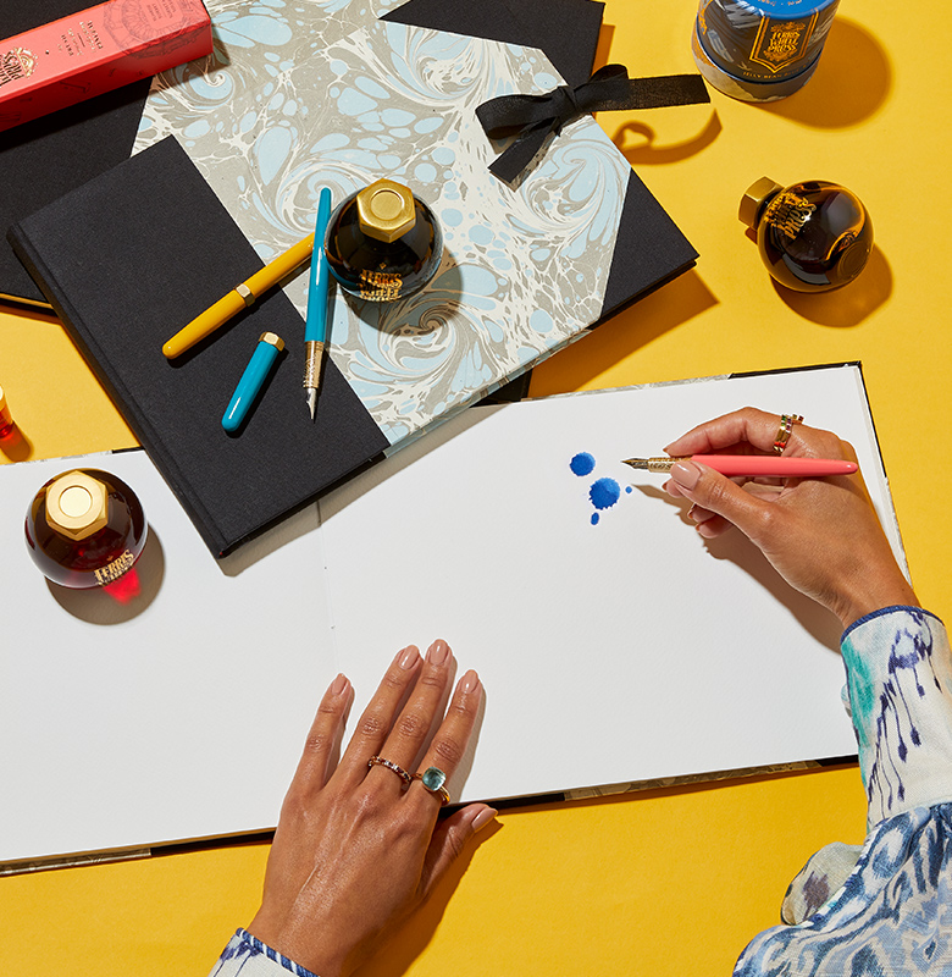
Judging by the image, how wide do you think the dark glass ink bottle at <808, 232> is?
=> 64 millimeters
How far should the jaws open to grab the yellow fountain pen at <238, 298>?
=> 13 millimeters
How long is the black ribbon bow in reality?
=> 126 millimeters
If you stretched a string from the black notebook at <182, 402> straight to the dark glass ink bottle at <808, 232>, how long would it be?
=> 361 millimeters
